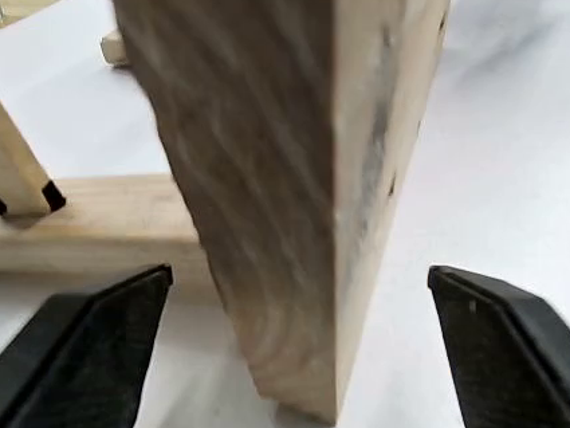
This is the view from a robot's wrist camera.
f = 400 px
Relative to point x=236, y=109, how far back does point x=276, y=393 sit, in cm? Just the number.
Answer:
5.6
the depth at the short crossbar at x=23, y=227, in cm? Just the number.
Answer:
15.1
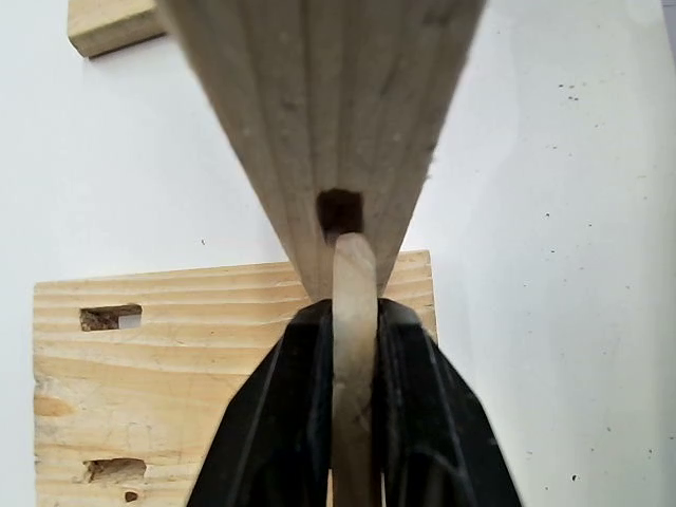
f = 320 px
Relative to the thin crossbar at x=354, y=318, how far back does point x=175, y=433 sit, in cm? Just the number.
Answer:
7.5
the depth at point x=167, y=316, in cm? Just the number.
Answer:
16.0
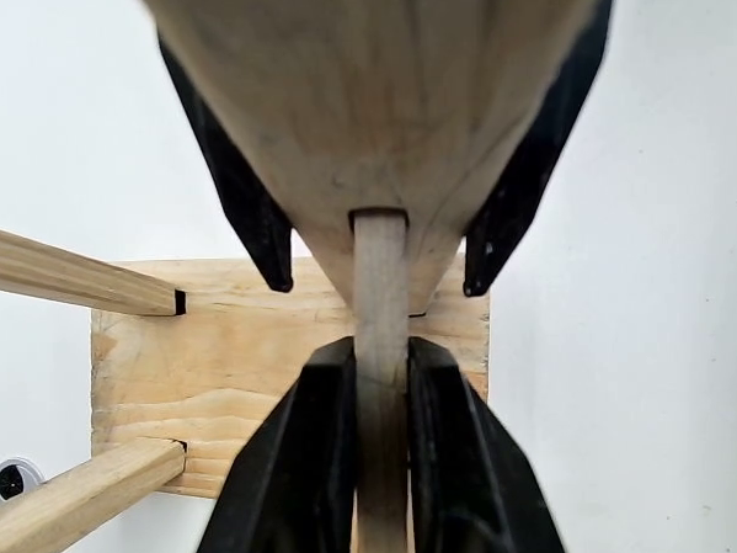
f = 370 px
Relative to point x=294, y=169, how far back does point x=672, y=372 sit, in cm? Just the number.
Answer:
11.0
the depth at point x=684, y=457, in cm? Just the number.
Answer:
16.9
